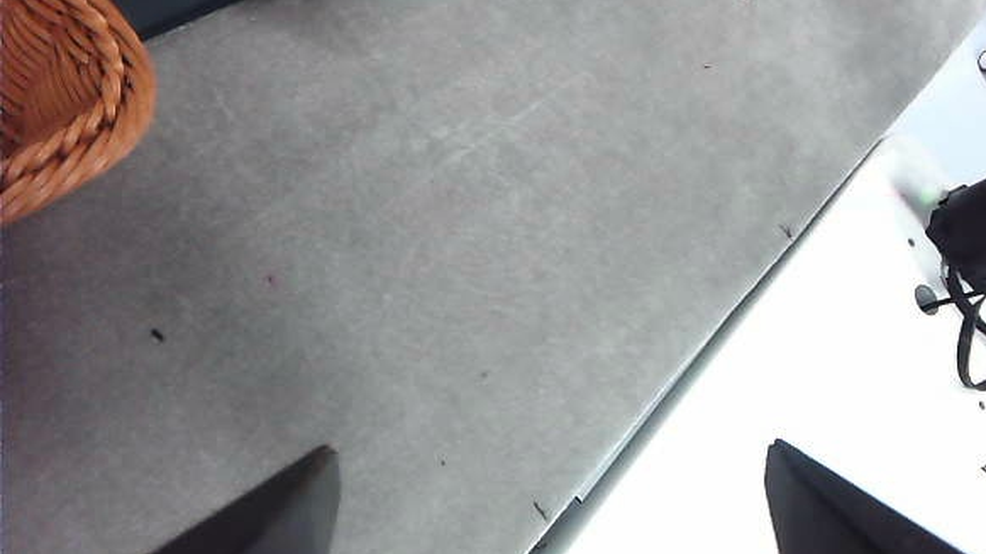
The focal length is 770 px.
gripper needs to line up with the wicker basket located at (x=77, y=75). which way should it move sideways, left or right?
left

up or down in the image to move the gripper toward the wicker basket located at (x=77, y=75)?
up

